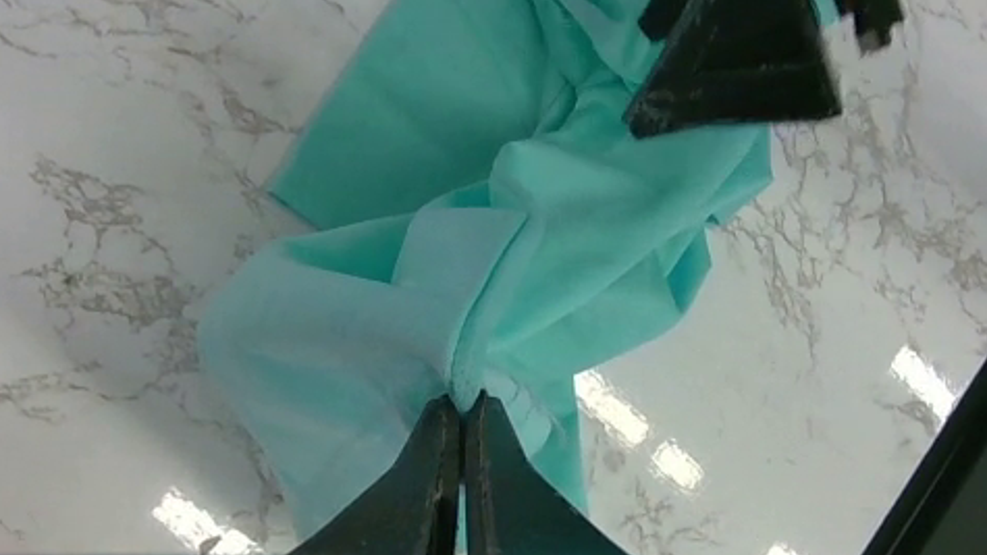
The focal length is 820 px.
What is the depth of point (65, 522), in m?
0.367
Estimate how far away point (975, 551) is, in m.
0.512
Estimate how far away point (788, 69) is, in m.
0.277
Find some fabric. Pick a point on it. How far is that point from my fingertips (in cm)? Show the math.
Where the fingertips would meet: pixel (462, 412), depth ≈ 14.9 cm
Fabric: pixel (522, 57), depth ≈ 42.6 cm
Forward = object depth - fingertip depth = 42.6 - 14.9 = 27.7 cm
Right of the fingertips ≈ 2.8 cm
Down from the fingertips ≈ -15.1 cm
Straight-line distance = √(forward² + right² + down²) = √(27.7² + 2.8² + (-15.1)²) = 31.7 cm
